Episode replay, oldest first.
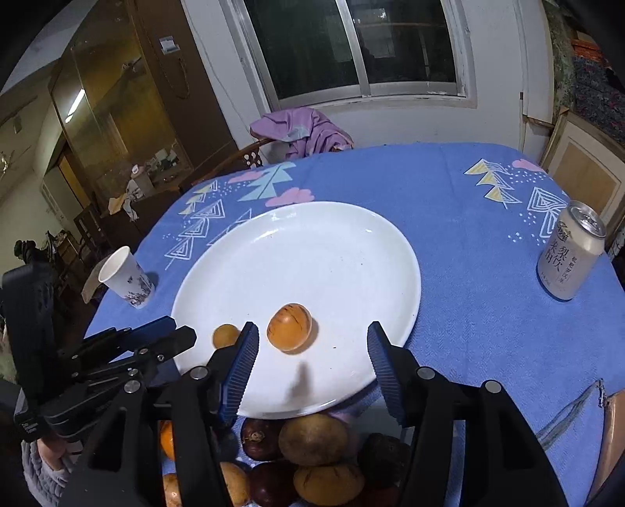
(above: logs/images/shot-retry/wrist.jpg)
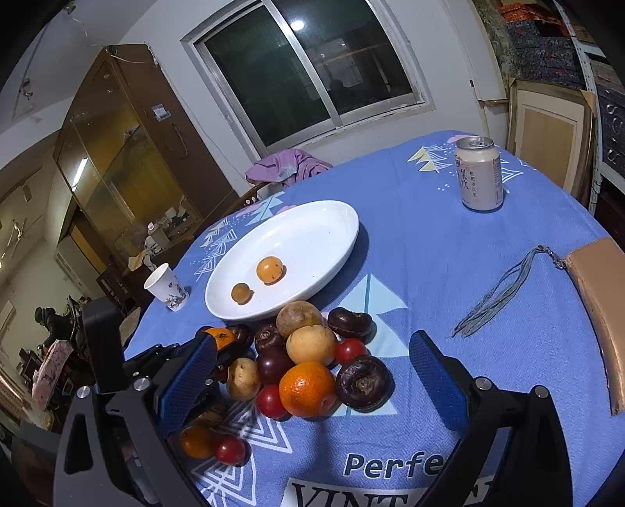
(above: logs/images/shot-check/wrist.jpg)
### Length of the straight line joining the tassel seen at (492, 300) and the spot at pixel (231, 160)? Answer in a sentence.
The Euclidean distance from the tassel seen at (492, 300) to the spot at pixel (231, 160) measures 161.0 centimeters.

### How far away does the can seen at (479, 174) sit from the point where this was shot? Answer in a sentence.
From the lens, the can seen at (479, 174) is about 22.6 centimeters away.

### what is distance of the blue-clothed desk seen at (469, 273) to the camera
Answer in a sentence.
In this image, the depth of the blue-clothed desk seen at (469, 273) is roughly 21.0 centimeters.

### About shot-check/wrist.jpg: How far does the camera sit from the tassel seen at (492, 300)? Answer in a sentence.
The estimated depth of the tassel seen at (492, 300) from the camera is 17.4 centimeters.

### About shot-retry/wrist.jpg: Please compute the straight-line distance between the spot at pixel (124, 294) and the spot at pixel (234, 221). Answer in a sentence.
Between the spot at pixel (124, 294) and the spot at pixel (234, 221), the distance is 22.7 centimeters.

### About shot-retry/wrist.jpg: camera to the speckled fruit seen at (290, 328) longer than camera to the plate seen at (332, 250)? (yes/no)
No.

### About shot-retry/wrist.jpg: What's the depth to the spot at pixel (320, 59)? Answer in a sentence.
From where the picture was taken, the spot at pixel (320, 59) is about 95.7 centimeters away.

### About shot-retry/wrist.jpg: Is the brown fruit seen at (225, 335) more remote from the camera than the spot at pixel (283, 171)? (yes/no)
No.

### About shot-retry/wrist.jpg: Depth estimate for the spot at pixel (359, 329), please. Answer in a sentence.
Looking through the camera, the spot at pixel (359, 329) is about 20.1 centimeters away.

